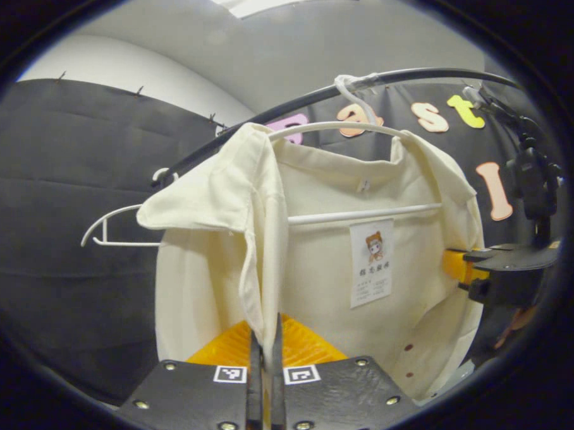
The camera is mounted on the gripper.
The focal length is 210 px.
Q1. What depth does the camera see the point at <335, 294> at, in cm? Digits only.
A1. 16.2

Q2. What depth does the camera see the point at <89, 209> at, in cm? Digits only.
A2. 49.6

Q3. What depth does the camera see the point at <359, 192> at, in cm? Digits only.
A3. 18.5

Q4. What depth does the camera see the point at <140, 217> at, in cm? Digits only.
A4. 11.6

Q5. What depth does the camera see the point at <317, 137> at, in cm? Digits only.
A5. 100.1

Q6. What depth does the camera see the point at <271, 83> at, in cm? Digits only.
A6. 184.9

